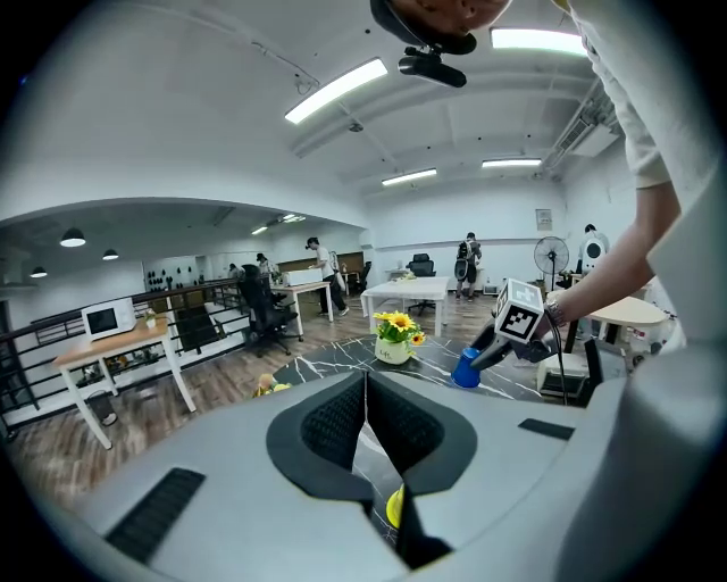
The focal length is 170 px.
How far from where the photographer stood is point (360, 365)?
0.57m

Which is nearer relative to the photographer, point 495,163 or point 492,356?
point 492,356

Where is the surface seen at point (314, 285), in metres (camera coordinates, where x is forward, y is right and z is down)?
(2.910, -0.857, -0.054)

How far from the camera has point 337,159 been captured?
347.4cm

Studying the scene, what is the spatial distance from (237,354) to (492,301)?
5.17 metres

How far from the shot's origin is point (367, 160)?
143.52 inches

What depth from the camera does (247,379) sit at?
1504 mm

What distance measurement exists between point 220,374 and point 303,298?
362.8 cm

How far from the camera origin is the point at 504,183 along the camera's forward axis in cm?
335.3

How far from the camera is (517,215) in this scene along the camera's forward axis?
11.125ft

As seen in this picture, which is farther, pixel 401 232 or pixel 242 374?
pixel 401 232

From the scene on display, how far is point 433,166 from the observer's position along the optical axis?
3388mm

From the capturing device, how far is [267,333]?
6.992ft

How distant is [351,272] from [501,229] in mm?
4788

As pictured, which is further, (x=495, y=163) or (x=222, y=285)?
(x=495, y=163)

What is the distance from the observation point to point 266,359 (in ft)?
6.25

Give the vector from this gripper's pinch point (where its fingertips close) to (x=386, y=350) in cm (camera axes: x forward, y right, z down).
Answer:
(45.3, 7.2, 15.8)

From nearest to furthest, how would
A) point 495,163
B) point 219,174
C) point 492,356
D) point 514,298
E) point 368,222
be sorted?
1. point 514,298
2. point 492,356
3. point 219,174
4. point 495,163
5. point 368,222

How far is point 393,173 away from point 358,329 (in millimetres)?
3802

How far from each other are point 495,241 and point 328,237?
17.131 ft

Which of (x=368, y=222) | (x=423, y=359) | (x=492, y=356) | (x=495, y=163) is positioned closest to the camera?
(x=492, y=356)

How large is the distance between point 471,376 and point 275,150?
4.05m

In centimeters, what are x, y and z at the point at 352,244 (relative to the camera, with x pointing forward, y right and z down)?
(568.8, -36.4, -149.2)

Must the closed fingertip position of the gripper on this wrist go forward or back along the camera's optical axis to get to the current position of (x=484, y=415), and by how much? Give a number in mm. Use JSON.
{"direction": "back", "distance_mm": 62}

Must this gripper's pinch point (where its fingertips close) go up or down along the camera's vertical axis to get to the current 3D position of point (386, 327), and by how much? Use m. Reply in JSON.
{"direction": "down", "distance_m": 0.081}

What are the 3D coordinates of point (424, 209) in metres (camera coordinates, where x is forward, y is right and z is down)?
(4.566, 1.762, -2.303)

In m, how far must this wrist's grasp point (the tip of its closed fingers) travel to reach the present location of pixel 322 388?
0.04
